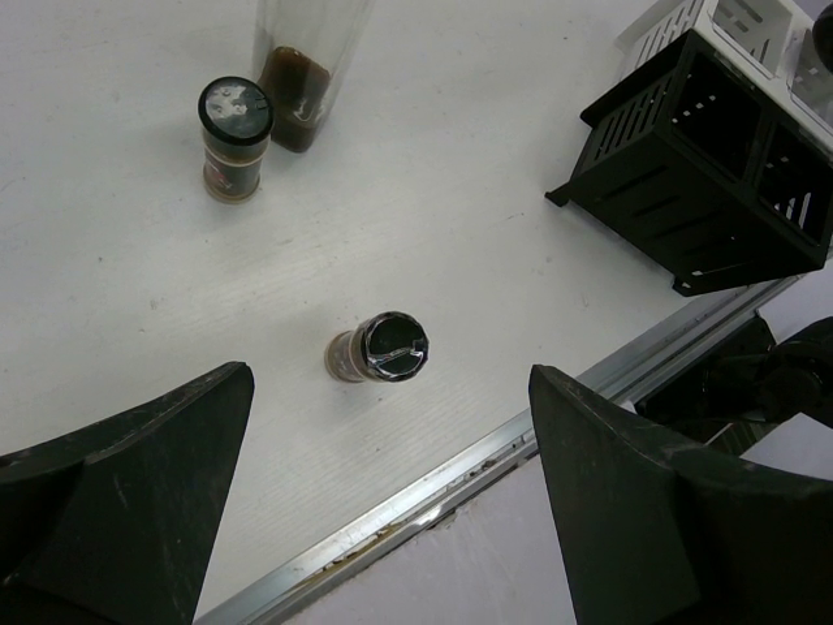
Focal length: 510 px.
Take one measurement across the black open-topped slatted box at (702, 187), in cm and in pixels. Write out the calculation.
Physical size ≈ 22.6 cm
Edges: (602, 97), (798, 274)
Apparent size = √((798 − 602)² + (274 − 97)²) = 264 px
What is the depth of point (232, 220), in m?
0.38
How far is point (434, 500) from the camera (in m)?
0.40
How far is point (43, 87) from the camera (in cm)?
34.3
